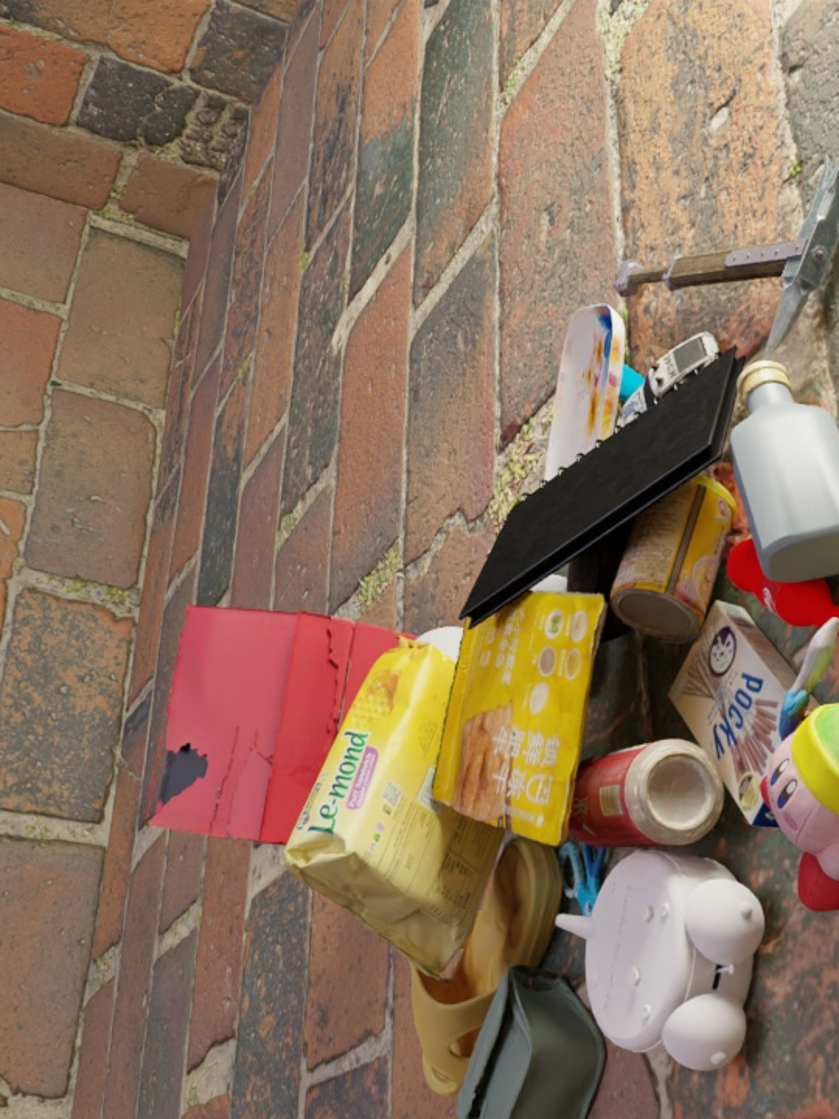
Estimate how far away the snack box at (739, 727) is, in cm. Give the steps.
Edges: (717, 601), (772, 825)
Physical span ≈ 15.0 cm
Span in pixels = √((772 − 717)² + (825 − 601)²) = 231 px
Focal length ≈ 1430 px
Depth = focal length × physical span ÷ span in pixels = 1430 × 15.0 ÷ 231 = 92.9 cm
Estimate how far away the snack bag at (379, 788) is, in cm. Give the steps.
Edges: (449, 655), (334, 904)
Physical span ≈ 21.5 cm
Span in pixels = √((449 − 334)² + (904 − 655)²) = 274 px
Depth = focal length × physical span ÷ span in pixels = 1430 × 21.5 ÷ 274 = 112.2 cm
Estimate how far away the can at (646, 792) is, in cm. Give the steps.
Edges: (573, 792), (725, 792)
Physical span ≈ 10.3 cm
Span in pixels = 725 − 573 = 152 px
Depth = focal length × physical span ÷ span in pixels = 1430 × 10.3 ÷ 152 = 96.9 cm
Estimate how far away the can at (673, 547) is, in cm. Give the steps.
Edges: (701, 473), (646, 636)
Physical span ≈ 12.0 cm
Span in pixels = √((701 − 646)² + (636 − 473)²) = 172 px
Depth = focal length × physical span ÷ span in pixels = 1430 × 12.0 ÷ 172 = 99.8 cm
